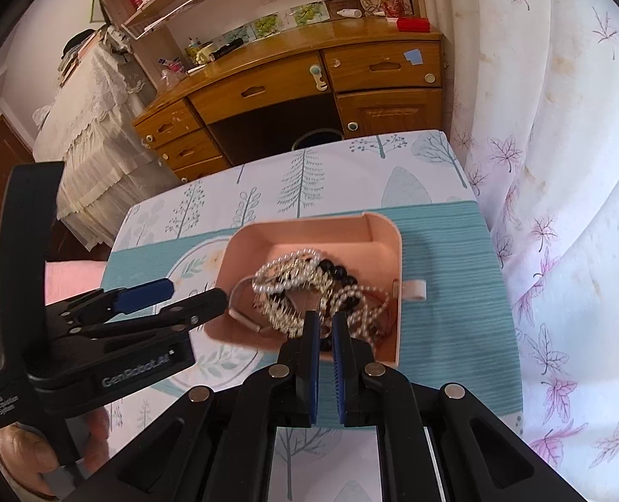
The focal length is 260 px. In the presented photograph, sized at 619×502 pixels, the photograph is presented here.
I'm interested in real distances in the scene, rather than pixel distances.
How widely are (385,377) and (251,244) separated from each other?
24.1cm

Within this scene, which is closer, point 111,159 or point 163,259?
point 163,259

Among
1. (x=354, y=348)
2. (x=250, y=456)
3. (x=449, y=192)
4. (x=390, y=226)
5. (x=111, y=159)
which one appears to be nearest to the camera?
(x=250, y=456)

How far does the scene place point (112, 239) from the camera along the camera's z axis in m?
1.491

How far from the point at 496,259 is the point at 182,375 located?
1.232 feet

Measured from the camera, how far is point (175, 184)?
1.174 meters

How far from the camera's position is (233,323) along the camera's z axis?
0.254 m

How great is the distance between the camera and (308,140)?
1121 mm

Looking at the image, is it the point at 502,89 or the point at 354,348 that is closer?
the point at 354,348

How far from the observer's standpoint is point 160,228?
1.366ft

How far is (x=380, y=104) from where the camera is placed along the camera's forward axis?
0.692 m

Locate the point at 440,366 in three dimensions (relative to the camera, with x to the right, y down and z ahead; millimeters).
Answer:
(113, 100, 187)

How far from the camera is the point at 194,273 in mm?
329

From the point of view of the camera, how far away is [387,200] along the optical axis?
0.291 meters

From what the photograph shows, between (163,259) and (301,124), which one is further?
(301,124)

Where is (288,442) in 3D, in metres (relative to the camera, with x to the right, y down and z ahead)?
(-0.022, 0.177, 0.191)

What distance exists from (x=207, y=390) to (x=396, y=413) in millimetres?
56

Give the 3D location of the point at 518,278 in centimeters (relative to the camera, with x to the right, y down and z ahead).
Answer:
(42.9, 5.5, 40.2)

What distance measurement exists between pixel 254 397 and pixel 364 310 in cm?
16.3

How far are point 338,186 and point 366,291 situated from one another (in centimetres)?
15.1

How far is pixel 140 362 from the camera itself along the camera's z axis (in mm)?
83

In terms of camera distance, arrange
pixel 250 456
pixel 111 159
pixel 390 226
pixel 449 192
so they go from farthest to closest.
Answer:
pixel 111 159 → pixel 449 192 → pixel 390 226 → pixel 250 456

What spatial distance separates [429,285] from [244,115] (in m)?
0.953
